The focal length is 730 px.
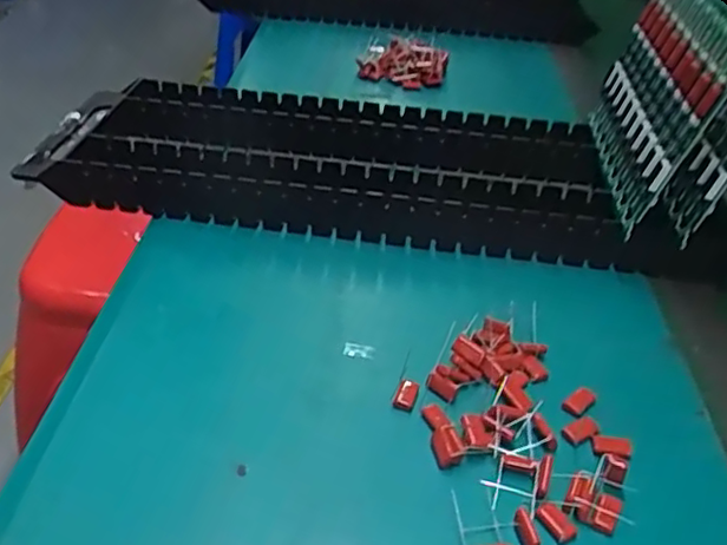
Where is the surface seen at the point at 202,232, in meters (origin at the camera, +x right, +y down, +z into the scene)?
(-0.099, -0.024, 0.448)

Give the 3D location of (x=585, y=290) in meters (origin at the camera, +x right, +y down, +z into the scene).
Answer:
(0.127, 0.010, 0.421)

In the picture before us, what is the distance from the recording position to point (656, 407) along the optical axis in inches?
13.59

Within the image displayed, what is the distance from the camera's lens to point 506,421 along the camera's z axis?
1.075 ft

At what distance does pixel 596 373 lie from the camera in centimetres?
35.9

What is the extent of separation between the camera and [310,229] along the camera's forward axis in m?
0.447

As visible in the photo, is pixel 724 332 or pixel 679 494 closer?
pixel 679 494

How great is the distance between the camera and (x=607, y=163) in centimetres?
50.0

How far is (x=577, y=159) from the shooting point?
511 millimetres

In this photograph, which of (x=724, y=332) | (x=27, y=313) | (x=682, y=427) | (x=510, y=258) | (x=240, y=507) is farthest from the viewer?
(x=27, y=313)

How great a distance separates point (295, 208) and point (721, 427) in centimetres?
25.2

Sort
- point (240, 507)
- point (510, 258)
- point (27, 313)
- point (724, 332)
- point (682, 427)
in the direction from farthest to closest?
point (27, 313), point (510, 258), point (724, 332), point (682, 427), point (240, 507)

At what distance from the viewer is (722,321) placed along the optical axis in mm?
417

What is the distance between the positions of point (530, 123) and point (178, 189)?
25.2 cm

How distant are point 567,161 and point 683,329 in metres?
0.158

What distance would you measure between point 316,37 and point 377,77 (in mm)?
112

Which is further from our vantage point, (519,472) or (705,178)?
(705,178)

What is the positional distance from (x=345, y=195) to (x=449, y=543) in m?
0.216

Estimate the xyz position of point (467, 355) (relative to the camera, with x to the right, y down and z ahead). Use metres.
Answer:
(0.050, 0.040, 0.352)

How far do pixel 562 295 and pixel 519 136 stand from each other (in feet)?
0.488

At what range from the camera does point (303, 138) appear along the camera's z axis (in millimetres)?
493

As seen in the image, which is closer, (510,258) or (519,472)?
(519,472)

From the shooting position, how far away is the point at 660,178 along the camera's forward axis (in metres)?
0.406
